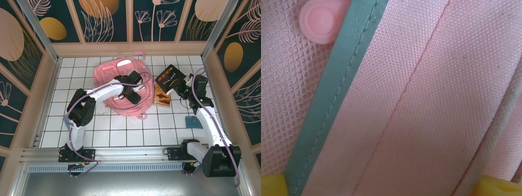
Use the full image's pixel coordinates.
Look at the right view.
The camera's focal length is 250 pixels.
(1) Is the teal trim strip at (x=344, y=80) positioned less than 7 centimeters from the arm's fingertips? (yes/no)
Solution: yes
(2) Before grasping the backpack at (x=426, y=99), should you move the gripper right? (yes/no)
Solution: yes
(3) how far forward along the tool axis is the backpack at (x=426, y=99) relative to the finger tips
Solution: 0.009 meters
